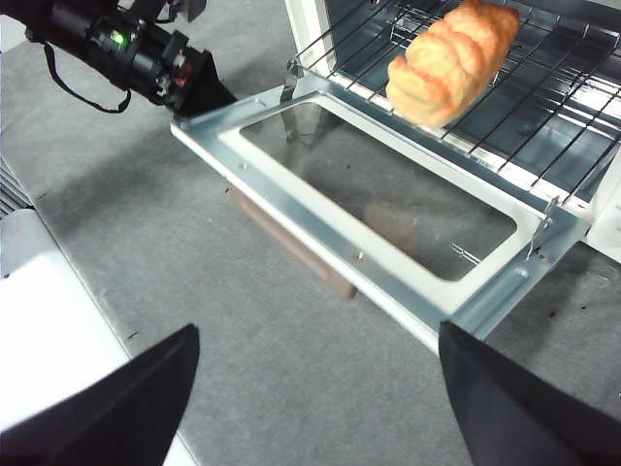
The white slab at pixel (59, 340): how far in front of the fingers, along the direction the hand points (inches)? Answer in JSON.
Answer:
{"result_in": 8.8}
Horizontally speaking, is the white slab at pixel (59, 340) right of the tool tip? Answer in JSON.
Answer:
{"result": false}
